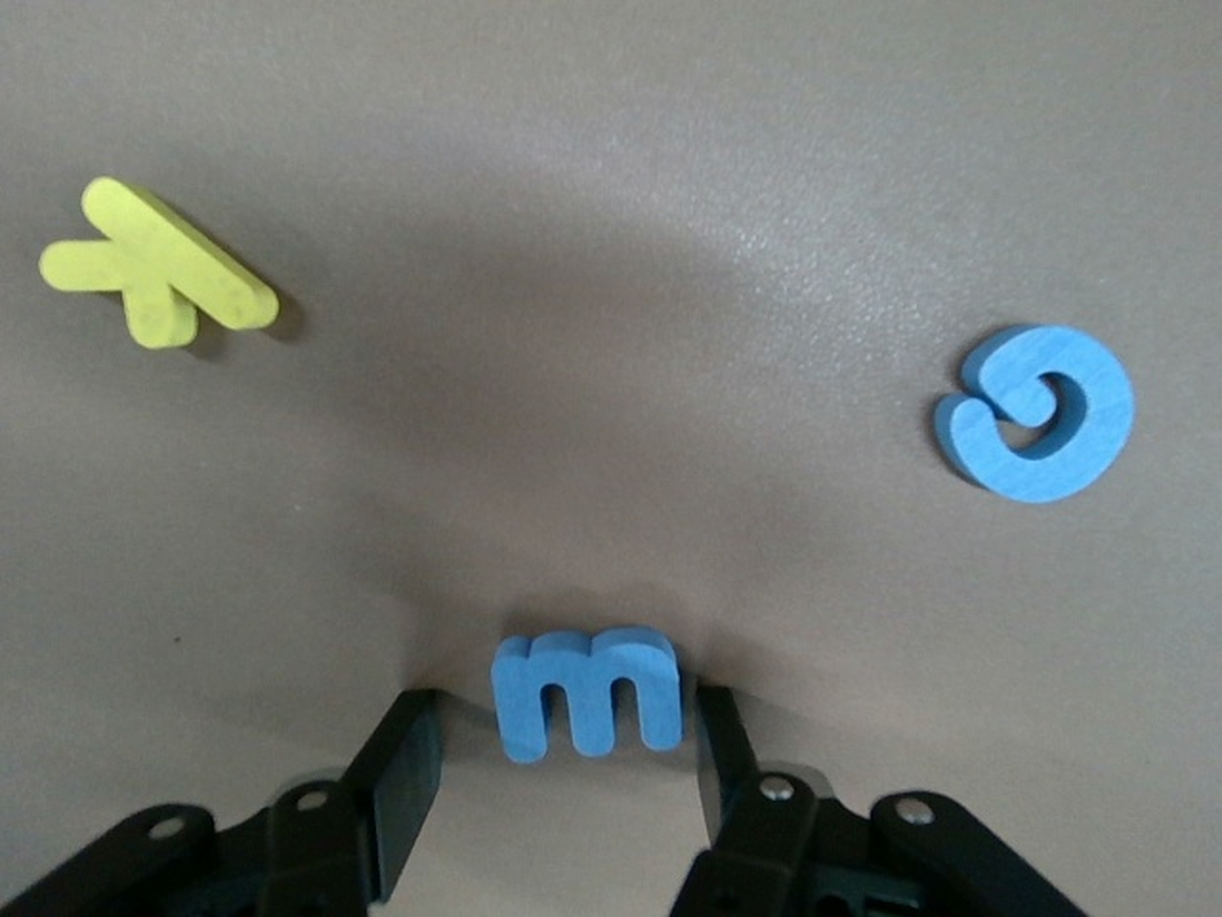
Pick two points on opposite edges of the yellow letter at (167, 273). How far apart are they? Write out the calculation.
Real size: about 2.2 cm
Edges: (128, 332), (197, 229)
Size in the image = sqrt((197 - 128)^2 + (332 - 229)^2) = 124 px
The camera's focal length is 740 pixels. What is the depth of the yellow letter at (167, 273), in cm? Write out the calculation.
Distance = focal length * real size / size in the image = 740 * 2.2 / 124 = 13.1 cm
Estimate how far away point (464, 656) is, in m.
0.149
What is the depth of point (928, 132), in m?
0.127
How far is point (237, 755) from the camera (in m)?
0.154
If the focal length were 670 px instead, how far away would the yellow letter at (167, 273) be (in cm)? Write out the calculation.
Distance = focal length * real size / size in the image = 670 * 2.2 / 124 = 11.9 cm
